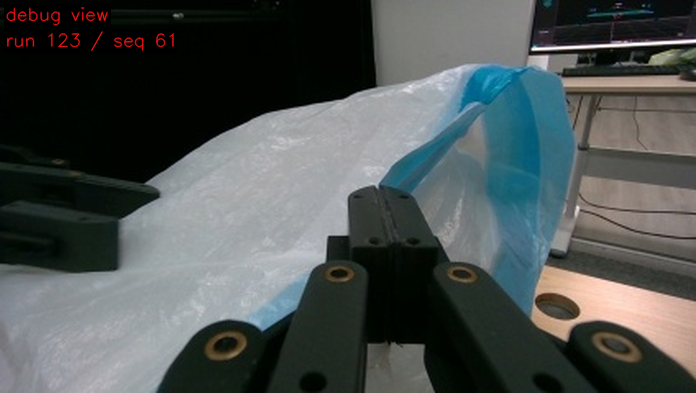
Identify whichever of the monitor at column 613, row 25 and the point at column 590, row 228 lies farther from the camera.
point at column 590, row 228
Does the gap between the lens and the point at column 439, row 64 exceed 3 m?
No
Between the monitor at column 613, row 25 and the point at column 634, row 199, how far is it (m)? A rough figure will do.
1.0
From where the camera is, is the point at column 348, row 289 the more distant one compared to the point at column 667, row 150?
No
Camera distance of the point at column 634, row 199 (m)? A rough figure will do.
1.9
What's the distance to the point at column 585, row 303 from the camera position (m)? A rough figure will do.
0.4
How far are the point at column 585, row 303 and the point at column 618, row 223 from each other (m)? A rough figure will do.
1.7
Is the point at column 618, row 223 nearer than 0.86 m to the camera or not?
No
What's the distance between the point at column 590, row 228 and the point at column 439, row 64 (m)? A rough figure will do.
1.1
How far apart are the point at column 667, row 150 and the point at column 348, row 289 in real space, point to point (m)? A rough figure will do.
3.4
